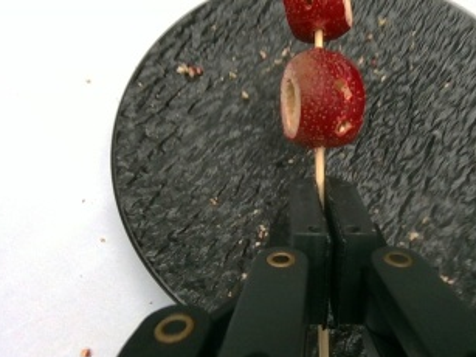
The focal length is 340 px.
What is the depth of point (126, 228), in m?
0.136
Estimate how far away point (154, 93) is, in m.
0.166
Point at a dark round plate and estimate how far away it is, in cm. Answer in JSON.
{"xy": [453, 162], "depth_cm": 16.3}
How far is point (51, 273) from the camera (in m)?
0.151
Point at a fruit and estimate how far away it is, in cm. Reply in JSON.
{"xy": [323, 90], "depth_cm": 9.0}
